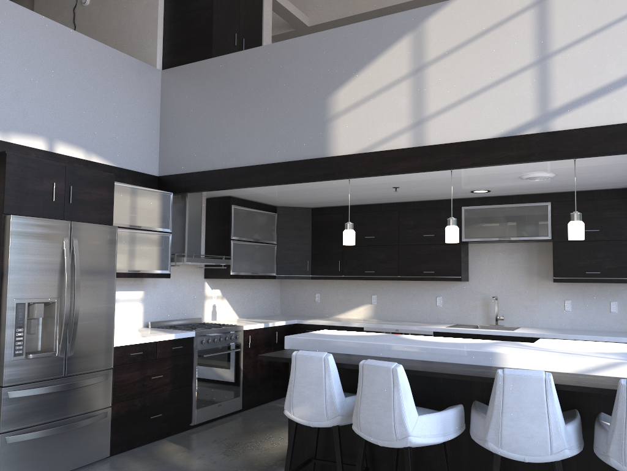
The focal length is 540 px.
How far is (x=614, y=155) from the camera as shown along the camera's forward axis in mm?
3528

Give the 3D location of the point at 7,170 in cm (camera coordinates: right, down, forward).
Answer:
(-199, -48, 352)

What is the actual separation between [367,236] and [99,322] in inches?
134

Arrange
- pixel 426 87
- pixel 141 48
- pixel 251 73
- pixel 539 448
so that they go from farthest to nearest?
pixel 141 48, pixel 251 73, pixel 426 87, pixel 539 448

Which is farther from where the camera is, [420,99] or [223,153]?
[223,153]

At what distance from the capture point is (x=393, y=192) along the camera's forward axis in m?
5.64

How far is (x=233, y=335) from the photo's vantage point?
543 centimetres

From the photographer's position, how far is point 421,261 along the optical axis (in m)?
6.16

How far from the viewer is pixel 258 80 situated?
4956 mm

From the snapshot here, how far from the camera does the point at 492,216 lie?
5.80 m

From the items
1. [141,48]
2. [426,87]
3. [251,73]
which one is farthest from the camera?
[141,48]

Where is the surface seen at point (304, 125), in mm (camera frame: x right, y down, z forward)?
(-82, -1022, 4690)

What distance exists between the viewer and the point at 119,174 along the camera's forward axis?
5046 millimetres

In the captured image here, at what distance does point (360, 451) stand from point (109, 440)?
216 cm

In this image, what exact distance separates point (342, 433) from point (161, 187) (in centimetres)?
307

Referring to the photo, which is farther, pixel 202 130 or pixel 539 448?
pixel 202 130

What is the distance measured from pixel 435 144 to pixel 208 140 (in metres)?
2.24

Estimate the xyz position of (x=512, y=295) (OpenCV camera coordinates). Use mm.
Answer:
(2191, 564, 5969)

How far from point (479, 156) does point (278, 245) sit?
3355mm

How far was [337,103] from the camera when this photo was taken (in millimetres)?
4538

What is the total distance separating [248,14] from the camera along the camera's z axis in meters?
5.86

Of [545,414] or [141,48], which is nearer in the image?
[545,414]

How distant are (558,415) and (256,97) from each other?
11.8 feet
